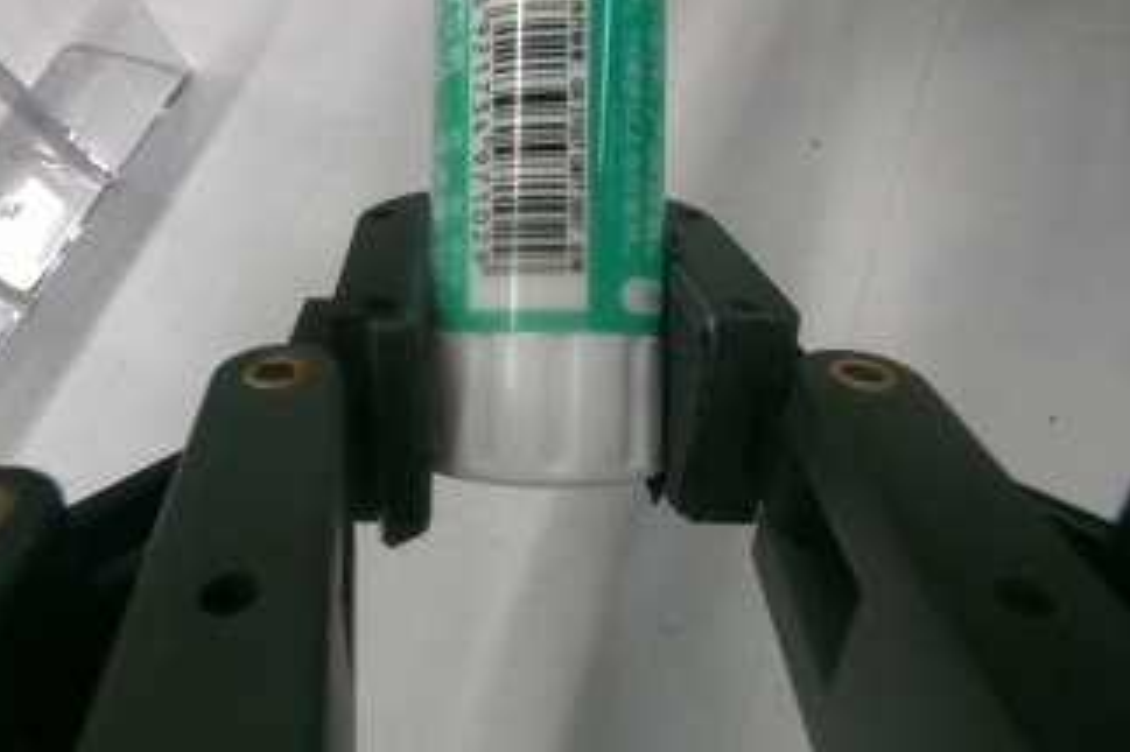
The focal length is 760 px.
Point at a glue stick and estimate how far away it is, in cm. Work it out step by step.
Location: (544, 201)
Opposite edges: (432, 199), (662, 199)
Apparent span = 662 − 432 = 230 px
True span ≈ 2.9 cm
Distance from the camera = focal length × true span / apparent span = 760 × 2.9 / 230 = 9.6 cm
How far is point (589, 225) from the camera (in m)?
0.090
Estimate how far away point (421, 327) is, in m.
0.086
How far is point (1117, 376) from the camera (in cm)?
13.4
